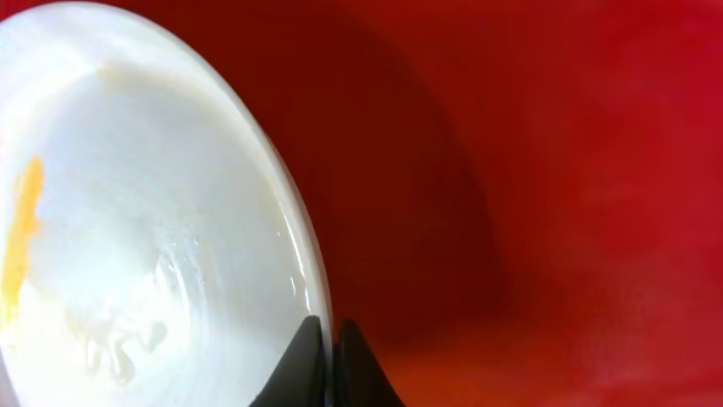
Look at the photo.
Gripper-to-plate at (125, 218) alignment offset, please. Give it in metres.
0.064 metres left; 0.012 metres up
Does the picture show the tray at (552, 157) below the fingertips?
No
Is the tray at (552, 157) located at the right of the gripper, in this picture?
Yes
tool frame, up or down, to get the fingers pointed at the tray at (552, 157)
Up
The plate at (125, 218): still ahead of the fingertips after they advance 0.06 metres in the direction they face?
No
